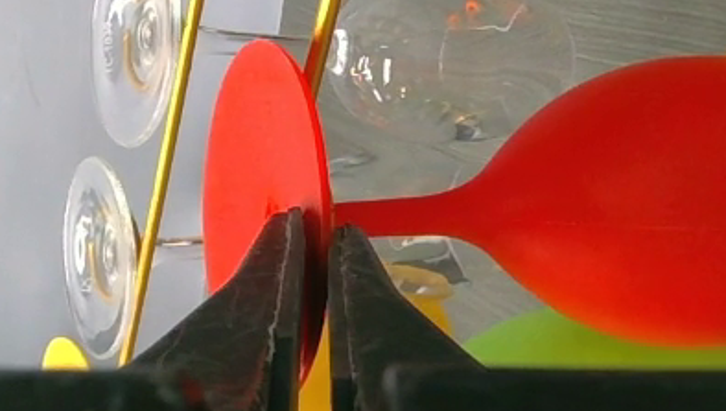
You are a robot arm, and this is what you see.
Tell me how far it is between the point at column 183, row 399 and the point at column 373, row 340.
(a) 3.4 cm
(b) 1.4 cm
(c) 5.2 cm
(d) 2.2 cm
c

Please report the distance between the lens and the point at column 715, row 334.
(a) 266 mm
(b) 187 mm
b

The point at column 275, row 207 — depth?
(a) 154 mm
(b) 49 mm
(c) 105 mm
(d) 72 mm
a

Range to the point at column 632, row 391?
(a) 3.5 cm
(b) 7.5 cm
a

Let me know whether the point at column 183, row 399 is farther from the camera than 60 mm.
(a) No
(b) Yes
a

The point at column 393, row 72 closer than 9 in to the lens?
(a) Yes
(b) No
b

